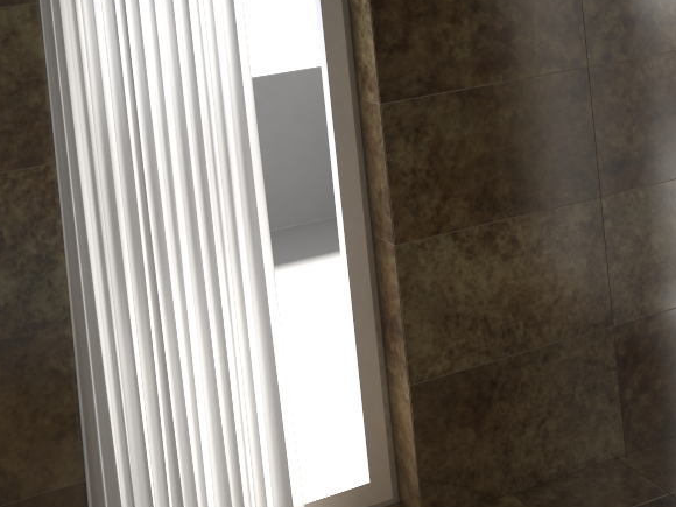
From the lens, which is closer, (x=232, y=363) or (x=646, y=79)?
(x=232, y=363)

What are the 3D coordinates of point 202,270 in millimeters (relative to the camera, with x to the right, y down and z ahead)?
(-309, 40, 2394)

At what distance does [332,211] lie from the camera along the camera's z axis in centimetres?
548

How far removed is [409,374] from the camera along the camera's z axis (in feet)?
9.04

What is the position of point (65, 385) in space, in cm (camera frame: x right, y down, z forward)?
(-60, 28, 237)

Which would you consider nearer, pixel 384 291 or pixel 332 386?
pixel 384 291

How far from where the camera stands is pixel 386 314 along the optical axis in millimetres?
2785

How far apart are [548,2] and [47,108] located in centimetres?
135

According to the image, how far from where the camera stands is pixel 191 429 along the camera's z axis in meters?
2.50

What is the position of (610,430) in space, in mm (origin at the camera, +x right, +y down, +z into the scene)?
(731, 450, 3075)

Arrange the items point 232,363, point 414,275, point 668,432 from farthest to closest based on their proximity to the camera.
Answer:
1. point 668,432
2. point 414,275
3. point 232,363

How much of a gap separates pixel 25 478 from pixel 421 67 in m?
1.31

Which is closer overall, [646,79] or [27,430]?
[27,430]

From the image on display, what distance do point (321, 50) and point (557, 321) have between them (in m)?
0.97

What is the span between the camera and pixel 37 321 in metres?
2.31

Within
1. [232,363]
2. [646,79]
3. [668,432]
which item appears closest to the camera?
[232,363]

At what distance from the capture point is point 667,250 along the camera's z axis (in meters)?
3.03

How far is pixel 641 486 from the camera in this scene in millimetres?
2968

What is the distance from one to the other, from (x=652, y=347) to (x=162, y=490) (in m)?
1.42

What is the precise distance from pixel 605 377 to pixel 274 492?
1.00 m

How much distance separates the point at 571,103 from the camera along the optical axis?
278 cm

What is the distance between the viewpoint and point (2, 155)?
2173 mm

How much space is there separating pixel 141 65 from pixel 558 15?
3.81 feet
